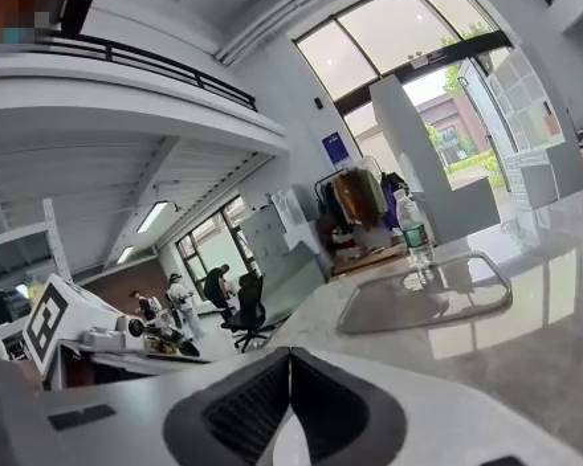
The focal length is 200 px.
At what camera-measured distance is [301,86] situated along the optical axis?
3128 mm

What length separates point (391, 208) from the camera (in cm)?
261.4

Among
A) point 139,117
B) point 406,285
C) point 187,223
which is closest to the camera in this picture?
point 406,285

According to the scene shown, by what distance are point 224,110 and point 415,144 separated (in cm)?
208.8

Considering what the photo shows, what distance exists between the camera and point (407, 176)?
210.9 centimetres

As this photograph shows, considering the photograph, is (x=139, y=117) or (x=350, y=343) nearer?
(x=350, y=343)

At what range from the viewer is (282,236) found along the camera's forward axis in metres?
3.34

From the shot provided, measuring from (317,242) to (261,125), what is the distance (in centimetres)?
201.0

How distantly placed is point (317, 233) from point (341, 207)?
560 millimetres

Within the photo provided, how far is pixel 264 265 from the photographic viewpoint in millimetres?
3611

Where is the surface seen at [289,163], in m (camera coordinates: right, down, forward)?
(-0.034, -1.238, 3.472)

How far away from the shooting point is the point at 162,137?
6.489 feet

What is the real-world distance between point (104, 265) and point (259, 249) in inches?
168.85

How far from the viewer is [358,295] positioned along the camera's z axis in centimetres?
53.3

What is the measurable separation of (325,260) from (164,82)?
2.93m

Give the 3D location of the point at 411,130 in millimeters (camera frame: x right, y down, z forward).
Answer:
(1021, -894, 1480)

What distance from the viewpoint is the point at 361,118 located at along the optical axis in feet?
10.41

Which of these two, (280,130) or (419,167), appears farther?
(280,130)

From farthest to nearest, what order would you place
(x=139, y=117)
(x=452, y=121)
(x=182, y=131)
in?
(x=452, y=121) > (x=182, y=131) > (x=139, y=117)

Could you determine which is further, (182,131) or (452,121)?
(452,121)

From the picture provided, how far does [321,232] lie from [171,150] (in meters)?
2.31

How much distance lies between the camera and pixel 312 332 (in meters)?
0.45

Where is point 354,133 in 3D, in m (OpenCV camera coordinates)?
(1.097, -1.766, 3.263)
